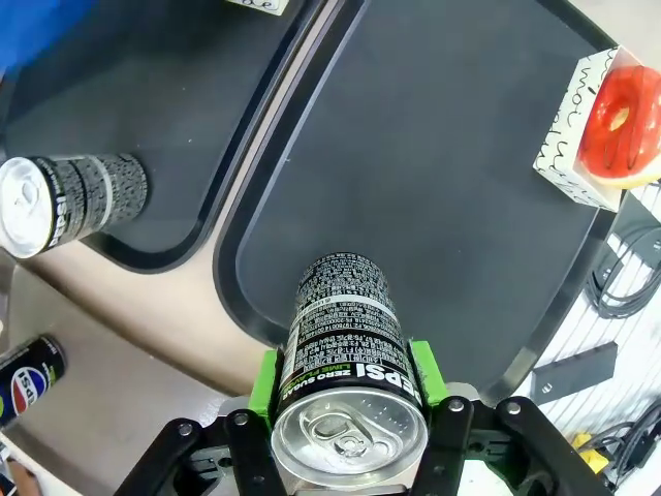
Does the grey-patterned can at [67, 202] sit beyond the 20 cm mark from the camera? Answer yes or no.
No
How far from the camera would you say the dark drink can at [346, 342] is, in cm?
I'd say 11.7 cm.
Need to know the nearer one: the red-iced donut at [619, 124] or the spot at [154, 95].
The red-iced donut at [619, 124] is the nearer one.
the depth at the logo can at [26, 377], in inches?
Somewhere near 9.1 in.
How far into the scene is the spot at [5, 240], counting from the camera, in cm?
14.1 cm or so.
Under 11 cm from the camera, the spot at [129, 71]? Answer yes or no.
No
